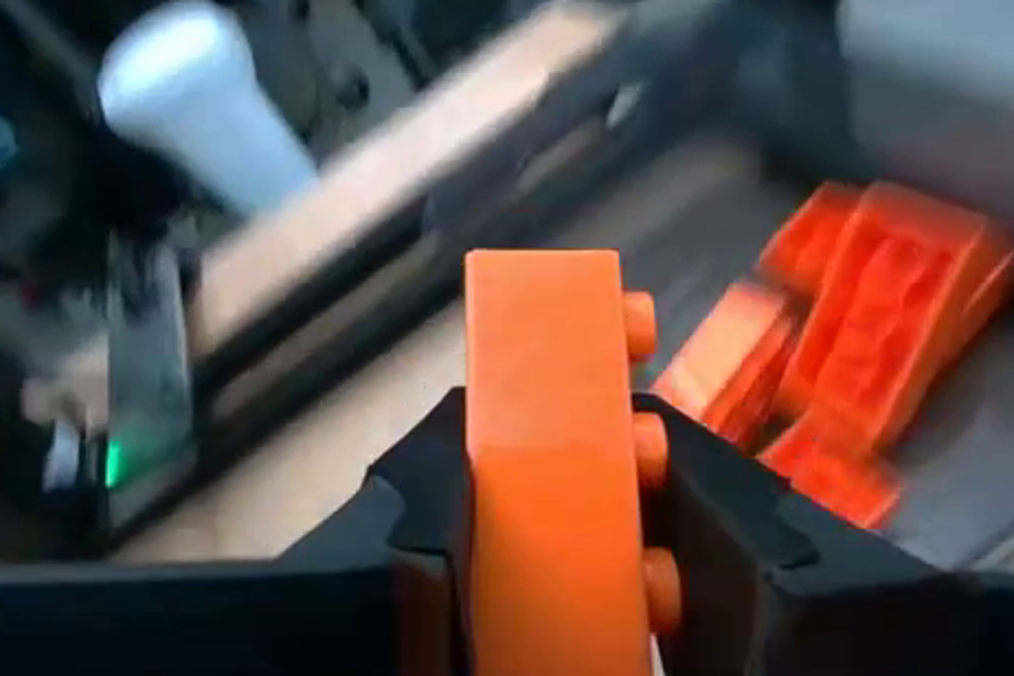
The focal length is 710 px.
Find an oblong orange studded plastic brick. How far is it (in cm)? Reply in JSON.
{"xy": [556, 576], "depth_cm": 7.8}
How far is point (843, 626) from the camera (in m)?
0.049
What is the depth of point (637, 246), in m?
0.322
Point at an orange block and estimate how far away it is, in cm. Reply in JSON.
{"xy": [718, 380], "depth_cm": 22.0}
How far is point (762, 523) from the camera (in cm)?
6.5
